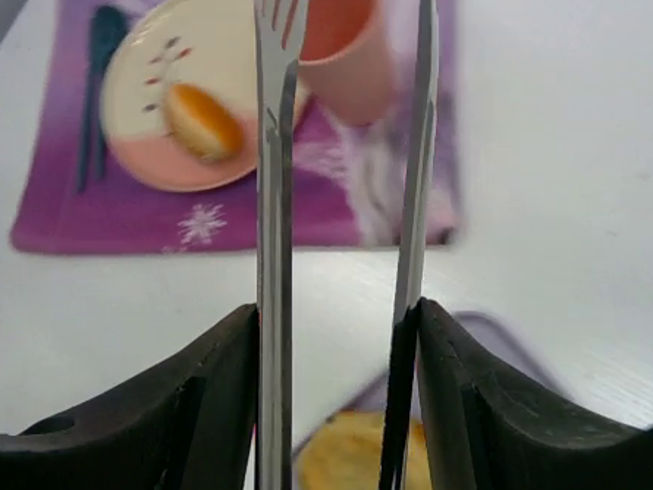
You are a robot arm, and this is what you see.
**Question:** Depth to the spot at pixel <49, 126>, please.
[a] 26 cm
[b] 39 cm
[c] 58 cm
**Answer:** [c]

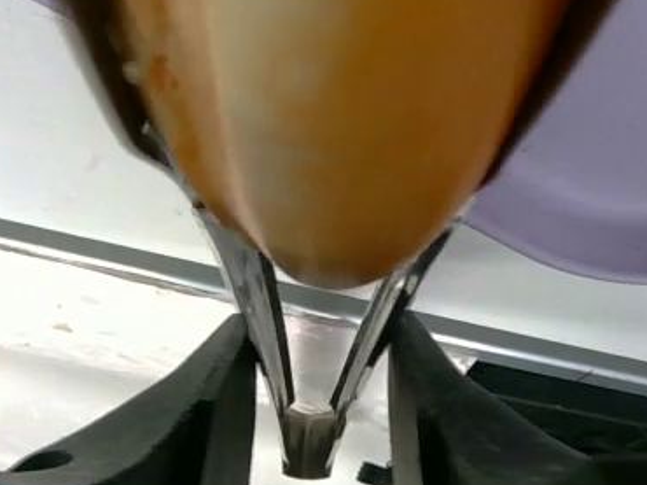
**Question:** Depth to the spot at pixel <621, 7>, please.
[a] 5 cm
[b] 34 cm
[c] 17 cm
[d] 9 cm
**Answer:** [d]

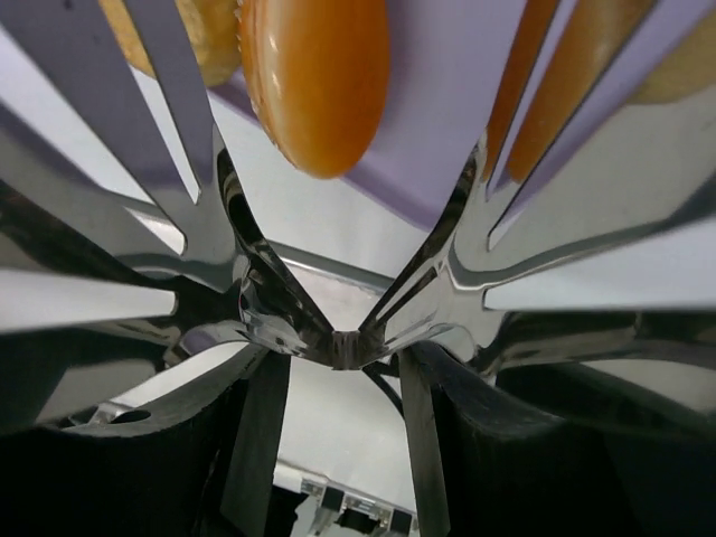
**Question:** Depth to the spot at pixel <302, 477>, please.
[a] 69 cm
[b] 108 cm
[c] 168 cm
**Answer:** [a]

